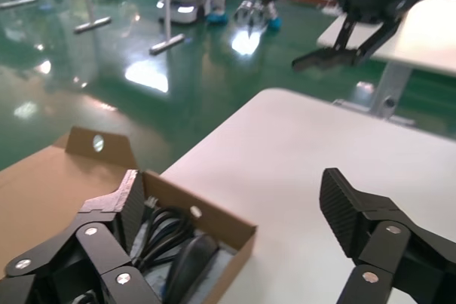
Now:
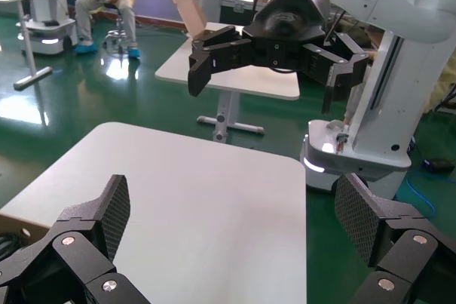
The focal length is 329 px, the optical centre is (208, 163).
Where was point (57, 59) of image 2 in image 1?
[189, 28]
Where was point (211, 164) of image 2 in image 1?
[412, 159]
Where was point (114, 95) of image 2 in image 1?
[239, 68]
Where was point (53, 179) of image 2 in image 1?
[214, 148]
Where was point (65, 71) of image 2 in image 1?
[194, 40]
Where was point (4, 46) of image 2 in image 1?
[142, 14]
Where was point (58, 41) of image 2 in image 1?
[193, 10]
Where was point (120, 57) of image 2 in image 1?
[250, 30]
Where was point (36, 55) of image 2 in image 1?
[172, 22]
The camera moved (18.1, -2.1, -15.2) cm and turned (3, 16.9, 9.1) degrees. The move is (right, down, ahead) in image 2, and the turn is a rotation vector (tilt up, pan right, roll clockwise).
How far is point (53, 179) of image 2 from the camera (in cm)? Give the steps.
Same point in image 1: (214, 148)
Lens distortion: small
Corrected for the turn = (214, 148) rotated by (-3, -16.9, -9.1) degrees = (114, 172)
Parallax in x = 114 - 53 = 61 px
Pixels from centre = 114 - 208 = -94 px
Depth = (focal length · move right - pixels from centre · move ahead) / parallax = (329 · 18.1 - (-94) · (-15.2)) / 61 = (5954.9 - 1428.8) / 61 = 4526.1 / 61 = 74.2 cm
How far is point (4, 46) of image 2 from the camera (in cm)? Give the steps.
Same point in image 1: (142, 14)
Lens distortion: small
Corrected for the turn = (142, 14) rotated by (-3, -16.9, -9.1) degrees = (10, 39)
Parallax in y = 39 - 46 = -7 px, too small to triangulate
Depth ≈ 390.1 cm
